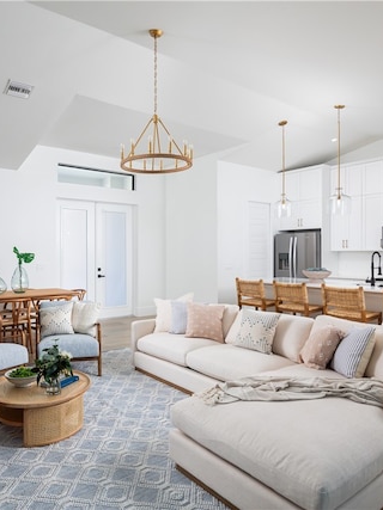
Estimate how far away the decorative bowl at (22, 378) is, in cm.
296.7
